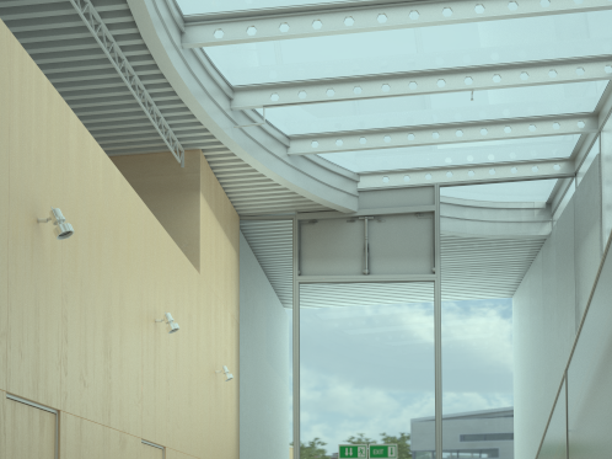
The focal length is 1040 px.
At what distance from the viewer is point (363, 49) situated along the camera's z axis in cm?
1126

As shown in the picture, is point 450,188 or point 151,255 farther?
point 450,188

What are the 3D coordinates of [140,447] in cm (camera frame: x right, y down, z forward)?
(-142, 184, 882)

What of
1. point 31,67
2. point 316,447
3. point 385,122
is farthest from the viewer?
point 316,447

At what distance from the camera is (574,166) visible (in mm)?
15044

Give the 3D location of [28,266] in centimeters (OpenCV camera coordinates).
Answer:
(-165, 24, 644)

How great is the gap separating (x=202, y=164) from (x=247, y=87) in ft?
3.43

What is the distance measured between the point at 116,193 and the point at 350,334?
6682 mm

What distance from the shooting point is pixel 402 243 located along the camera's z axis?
15.0 metres

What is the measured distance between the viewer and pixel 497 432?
1412 centimetres

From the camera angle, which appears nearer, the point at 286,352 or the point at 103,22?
the point at 103,22

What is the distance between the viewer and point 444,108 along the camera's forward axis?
12995 millimetres

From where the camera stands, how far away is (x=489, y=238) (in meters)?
14.9

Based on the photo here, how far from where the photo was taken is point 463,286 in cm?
1473

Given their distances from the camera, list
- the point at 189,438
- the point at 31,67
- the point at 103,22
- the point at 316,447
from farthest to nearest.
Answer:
the point at 316,447
the point at 189,438
the point at 103,22
the point at 31,67

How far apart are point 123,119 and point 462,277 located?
556cm

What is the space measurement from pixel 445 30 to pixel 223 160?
3.29 m

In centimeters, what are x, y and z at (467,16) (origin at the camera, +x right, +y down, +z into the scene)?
(149, -189, 1021)

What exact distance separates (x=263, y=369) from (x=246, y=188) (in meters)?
2.52

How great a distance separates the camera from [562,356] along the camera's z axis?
14.3m

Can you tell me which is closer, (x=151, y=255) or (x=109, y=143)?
(x=151, y=255)

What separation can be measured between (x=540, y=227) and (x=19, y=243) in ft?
32.4

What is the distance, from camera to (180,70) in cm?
1025
